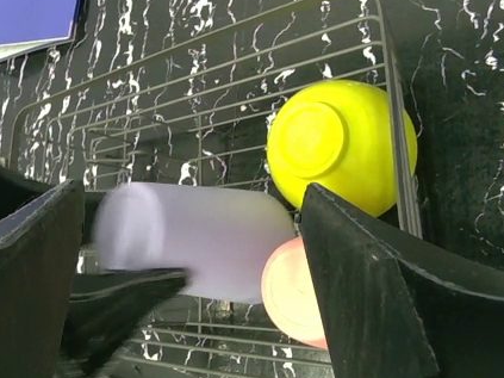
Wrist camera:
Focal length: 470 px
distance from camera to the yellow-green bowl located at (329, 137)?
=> 30.9cm
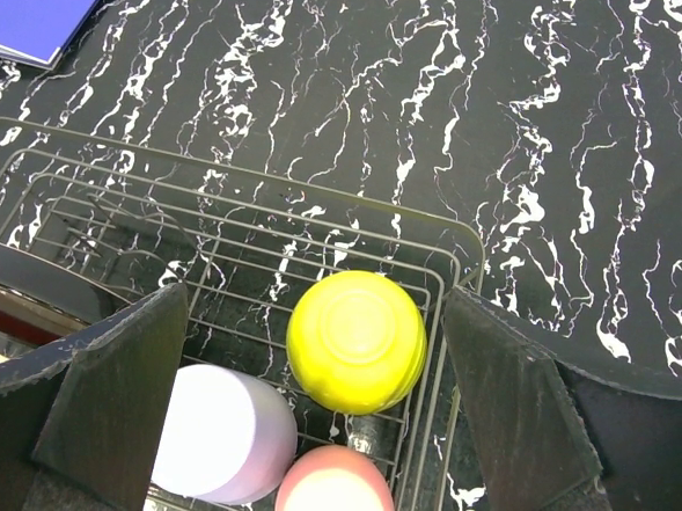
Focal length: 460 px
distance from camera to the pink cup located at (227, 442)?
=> 21.8cm
